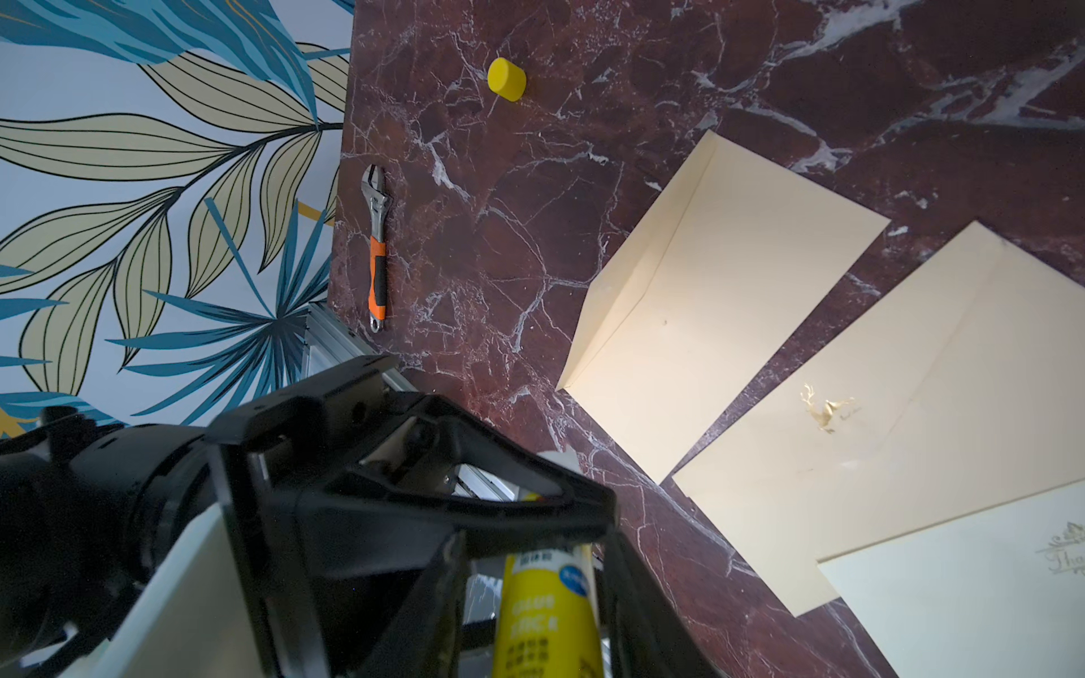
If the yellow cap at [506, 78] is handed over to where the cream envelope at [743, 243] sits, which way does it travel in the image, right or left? right
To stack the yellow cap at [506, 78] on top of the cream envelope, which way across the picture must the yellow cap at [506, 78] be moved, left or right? right
